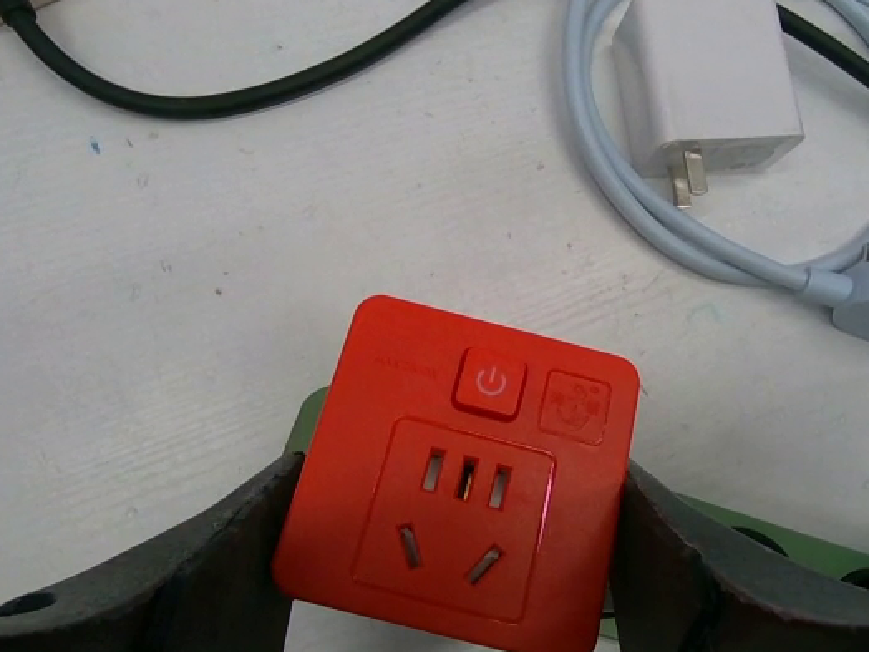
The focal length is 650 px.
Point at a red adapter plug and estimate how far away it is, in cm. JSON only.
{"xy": [460, 452], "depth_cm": 12.0}
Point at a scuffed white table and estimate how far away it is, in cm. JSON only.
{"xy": [153, 253], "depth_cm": 20.7}
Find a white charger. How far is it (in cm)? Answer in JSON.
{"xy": [708, 78], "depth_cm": 21.8}
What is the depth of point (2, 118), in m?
0.206
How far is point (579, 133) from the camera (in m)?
0.226
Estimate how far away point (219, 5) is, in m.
0.224
